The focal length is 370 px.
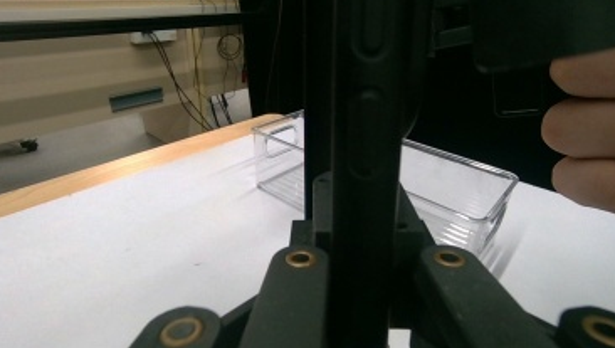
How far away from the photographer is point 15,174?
166.7 centimetres

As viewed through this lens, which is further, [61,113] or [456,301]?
[61,113]

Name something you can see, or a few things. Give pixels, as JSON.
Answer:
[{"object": "clear tray", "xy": [454, 187]}]

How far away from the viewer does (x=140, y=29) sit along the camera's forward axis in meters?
1.09

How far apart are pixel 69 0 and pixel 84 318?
1297 mm

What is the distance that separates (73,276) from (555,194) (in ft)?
1.68

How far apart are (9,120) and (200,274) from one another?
4.205 feet

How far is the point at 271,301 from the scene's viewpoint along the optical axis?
6.1 centimetres

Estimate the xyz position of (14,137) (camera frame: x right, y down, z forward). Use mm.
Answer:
(-973, -122, 1230)

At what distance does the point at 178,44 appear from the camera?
1.52m

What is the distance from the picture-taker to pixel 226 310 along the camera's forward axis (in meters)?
0.27

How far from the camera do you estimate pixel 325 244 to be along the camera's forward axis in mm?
84

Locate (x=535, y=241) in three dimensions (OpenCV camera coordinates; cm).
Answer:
(22.5, 6.6, 35.1)

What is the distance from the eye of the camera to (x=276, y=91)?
1521 mm

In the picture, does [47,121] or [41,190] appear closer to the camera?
[41,190]

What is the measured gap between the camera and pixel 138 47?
1407mm

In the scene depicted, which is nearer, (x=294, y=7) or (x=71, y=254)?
(x=71, y=254)

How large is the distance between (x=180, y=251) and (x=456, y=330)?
31.0cm
